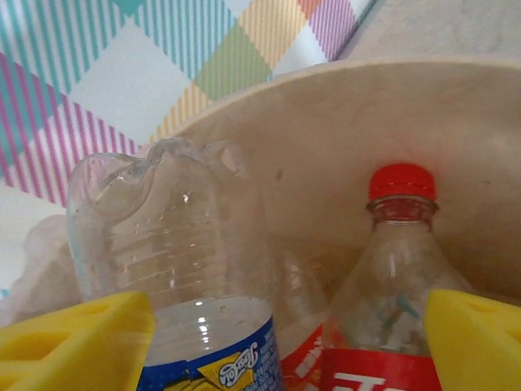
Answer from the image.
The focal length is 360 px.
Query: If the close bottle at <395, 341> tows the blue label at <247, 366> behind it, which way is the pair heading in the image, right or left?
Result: Right.
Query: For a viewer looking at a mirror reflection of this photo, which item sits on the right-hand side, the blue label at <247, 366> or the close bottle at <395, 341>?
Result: The blue label.
